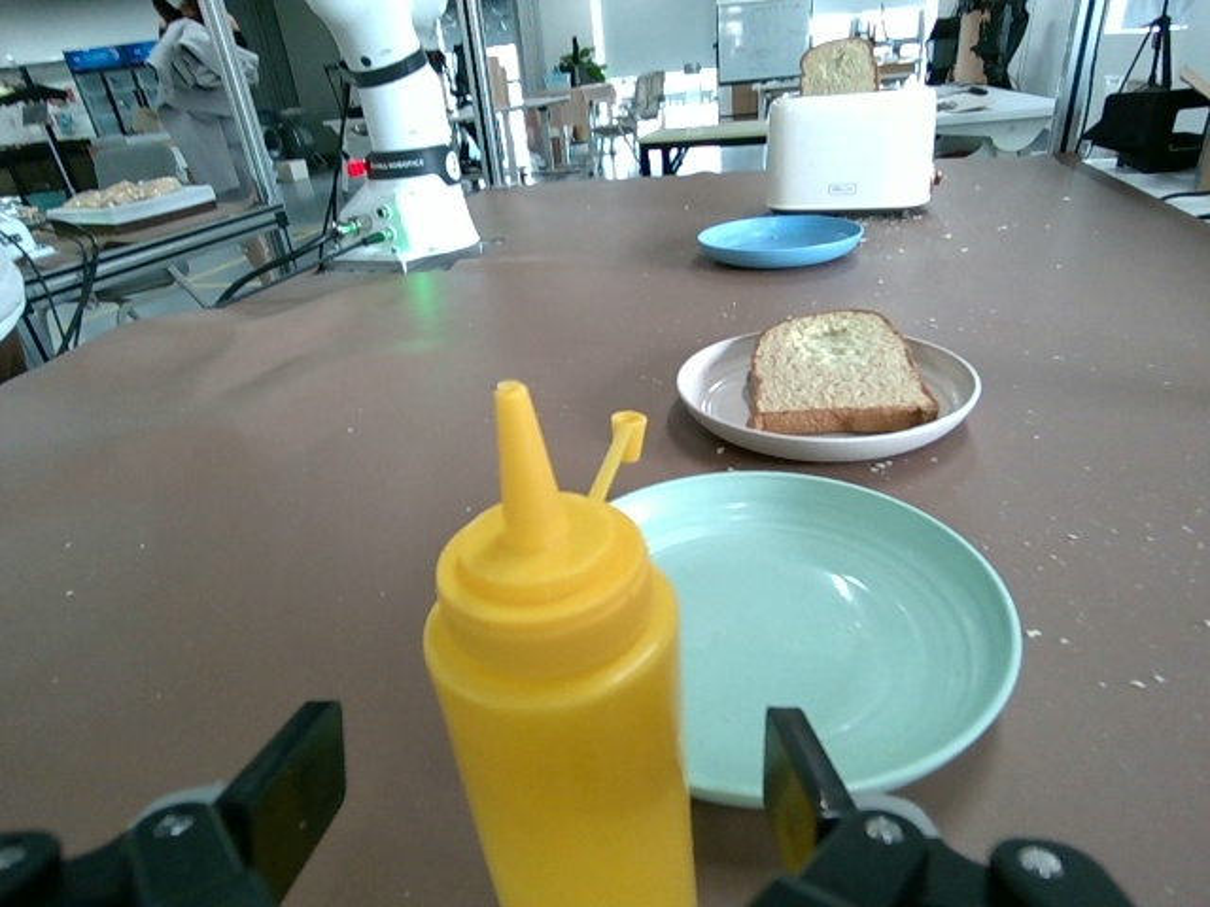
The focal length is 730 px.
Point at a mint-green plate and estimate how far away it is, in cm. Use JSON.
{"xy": [834, 603], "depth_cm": 32.7}
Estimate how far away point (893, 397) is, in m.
0.46
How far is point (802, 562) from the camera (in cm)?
35.4
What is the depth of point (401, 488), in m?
0.47
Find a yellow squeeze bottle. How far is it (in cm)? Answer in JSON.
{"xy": [553, 650], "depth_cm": 11.7}
